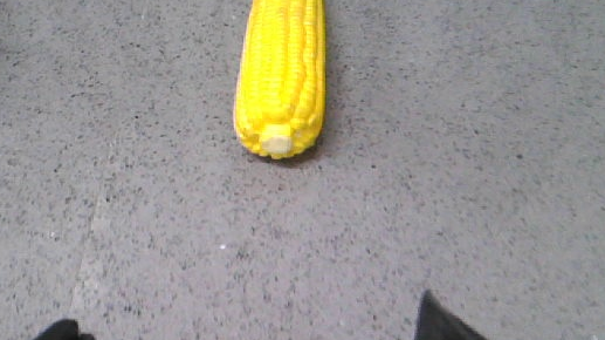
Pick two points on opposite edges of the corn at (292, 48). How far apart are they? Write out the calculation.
True size: about 4.7 cm
Edges: (244, 44), (324, 52)
Apparent size = sqrt((324 - 244)^2 + (52 - 44)^2) = 80 px
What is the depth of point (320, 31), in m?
0.341
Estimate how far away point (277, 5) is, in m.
0.344
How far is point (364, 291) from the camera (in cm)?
29.0
